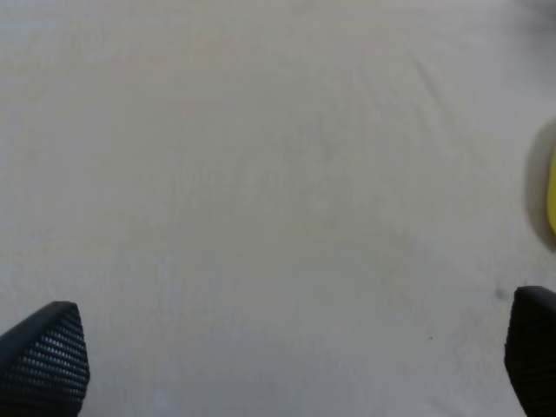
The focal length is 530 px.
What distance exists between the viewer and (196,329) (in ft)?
1.230

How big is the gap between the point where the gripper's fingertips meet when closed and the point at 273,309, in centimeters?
26.8

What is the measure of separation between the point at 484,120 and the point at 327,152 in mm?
150

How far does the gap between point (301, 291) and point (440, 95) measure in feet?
0.802

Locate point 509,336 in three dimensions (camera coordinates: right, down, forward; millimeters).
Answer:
(52, 29, 120)

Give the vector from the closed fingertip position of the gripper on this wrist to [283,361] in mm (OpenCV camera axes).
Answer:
(-1, 76, 244)

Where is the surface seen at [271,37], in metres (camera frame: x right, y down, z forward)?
(-0.009, -0.176, 0.545)

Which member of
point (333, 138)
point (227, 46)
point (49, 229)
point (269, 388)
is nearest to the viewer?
point (269, 388)

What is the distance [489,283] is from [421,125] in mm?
160

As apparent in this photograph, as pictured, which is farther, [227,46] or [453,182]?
[227,46]

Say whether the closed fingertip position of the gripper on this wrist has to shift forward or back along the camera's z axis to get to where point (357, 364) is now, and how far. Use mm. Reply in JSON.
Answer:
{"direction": "forward", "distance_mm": 244}

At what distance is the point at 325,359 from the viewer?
36.6 centimetres

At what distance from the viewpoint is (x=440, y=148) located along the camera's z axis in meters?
0.471

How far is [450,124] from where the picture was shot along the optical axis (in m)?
0.486

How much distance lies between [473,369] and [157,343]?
8.57 inches

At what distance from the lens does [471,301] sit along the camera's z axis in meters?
0.391

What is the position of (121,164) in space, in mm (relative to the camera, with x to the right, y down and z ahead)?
(-135, -39, 452)

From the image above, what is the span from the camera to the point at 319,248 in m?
0.412

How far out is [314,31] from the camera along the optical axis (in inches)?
21.72

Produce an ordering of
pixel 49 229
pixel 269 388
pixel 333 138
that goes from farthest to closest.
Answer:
pixel 333 138 → pixel 49 229 → pixel 269 388

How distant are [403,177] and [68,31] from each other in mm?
364

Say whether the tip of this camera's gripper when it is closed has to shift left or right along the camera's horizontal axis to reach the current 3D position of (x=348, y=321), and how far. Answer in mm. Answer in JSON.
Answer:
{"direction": "right", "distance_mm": 45}

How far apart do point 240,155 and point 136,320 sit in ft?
0.542

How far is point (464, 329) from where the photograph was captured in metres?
0.380

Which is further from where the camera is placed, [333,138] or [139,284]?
[333,138]

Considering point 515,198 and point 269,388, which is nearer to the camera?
point 269,388

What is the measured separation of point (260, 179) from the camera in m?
0.448
